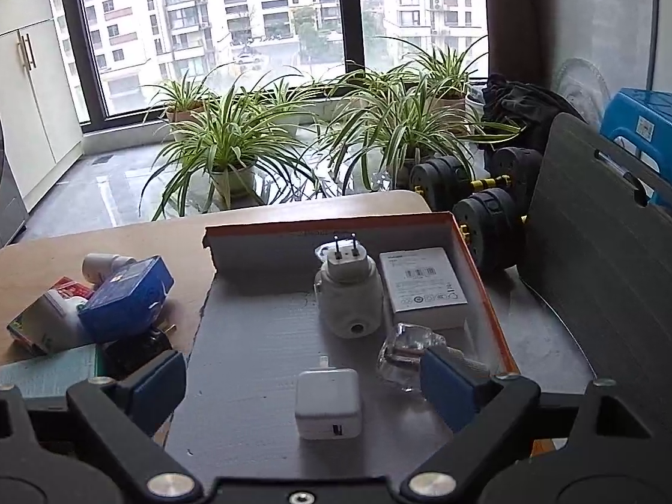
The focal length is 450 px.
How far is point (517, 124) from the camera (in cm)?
119.5
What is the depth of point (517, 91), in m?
1.246
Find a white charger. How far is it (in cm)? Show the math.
Location: (327, 392)
Endpoints: (296, 397), (360, 397)
Size in the image = 360 − 296 = 64 px
Real size ≈ 4.0 cm
Depth = focal length × real size ÷ size in the image = 450 × 4.0 ÷ 64 = 28.1 cm
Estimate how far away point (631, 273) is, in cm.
57.8
